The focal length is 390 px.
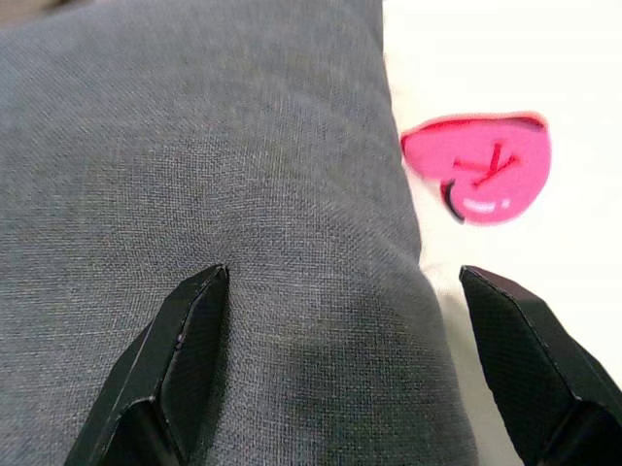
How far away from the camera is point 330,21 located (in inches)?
6.76

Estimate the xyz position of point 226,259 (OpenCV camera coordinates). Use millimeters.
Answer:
(-23, 9, 108)

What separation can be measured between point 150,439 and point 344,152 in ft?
0.316

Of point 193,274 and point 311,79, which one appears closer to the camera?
point 193,274

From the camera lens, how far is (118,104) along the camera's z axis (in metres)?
0.128

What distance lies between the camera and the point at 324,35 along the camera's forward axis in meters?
0.164

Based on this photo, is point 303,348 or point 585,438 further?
point 303,348

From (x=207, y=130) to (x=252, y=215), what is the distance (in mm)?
33

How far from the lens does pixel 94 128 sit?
0.123 meters

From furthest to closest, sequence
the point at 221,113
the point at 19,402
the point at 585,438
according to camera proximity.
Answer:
the point at 221,113
the point at 19,402
the point at 585,438

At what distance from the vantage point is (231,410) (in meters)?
0.090

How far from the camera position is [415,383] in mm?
94

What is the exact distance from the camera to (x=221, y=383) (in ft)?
0.304

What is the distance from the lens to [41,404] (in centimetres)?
8.9

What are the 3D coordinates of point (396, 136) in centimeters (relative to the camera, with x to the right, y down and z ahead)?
(3.6, -3.9, 16.6)

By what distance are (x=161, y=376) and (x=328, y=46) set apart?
0.141m

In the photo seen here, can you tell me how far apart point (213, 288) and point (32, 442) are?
0.050 meters

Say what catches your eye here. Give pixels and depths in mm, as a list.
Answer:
- grey pillow [213, 176]: 116 mm
